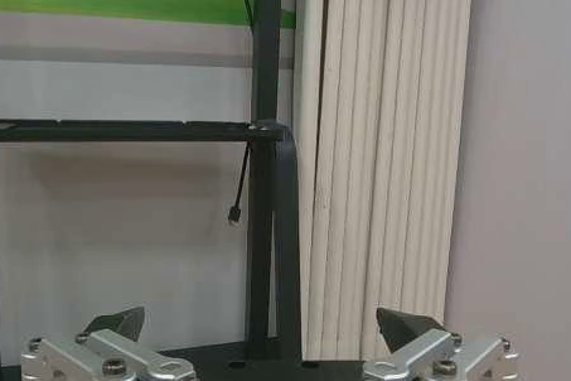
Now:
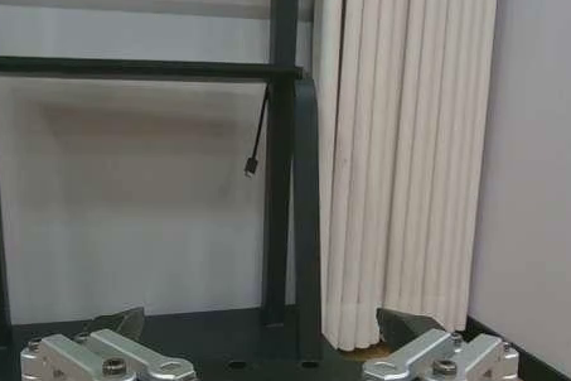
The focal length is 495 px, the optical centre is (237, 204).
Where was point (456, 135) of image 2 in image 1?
[430, 180]
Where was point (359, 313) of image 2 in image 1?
[339, 349]
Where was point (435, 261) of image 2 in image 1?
[410, 298]
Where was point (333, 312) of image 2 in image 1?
[313, 348]
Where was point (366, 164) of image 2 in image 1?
[344, 209]
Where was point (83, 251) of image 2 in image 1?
[72, 293]
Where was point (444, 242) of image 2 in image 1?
[418, 280]
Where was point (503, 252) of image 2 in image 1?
[474, 290]
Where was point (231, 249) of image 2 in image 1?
[215, 286]
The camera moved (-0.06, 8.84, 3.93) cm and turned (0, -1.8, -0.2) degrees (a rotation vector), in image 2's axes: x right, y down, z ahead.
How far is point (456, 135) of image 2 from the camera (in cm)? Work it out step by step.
Same point in image 1: (430, 180)
Lens distortion: small
Corrected for the turn = (430, 180) rotated by (0, 1.8, 0.2) degrees = (448, 180)
Parallax in y = 180 - 135 = 45 px
Pixels from centre = 180 - 204 = -24 px
Depth = (focal length · move down - pixels from centre · move ahead) / parallax = (495 · 8.84 - (-24) · 3.93) / 45 = (4375.8 - (-94.32)) / 45 = 4470.12 / 45 = 99.3 cm
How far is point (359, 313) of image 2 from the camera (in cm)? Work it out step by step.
Same point in image 1: (339, 349)
Lens distortion: small
Corrected for the turn = (339, 349) rotated by (0, 1.8, 0.2) degrees = (355, 350)
Parallax in y = 350 - 313 = 37 px
Pixels from centre = 350 - 204 = 146 px
Depth = (focal length · move down - pixels from centre · move ahead) / parallax = (495 · 8.84 - 146 · 3.93) / 37 = (4375.8 - 573.78) / 37 = 3802.02 / 37 = 102.8 cm
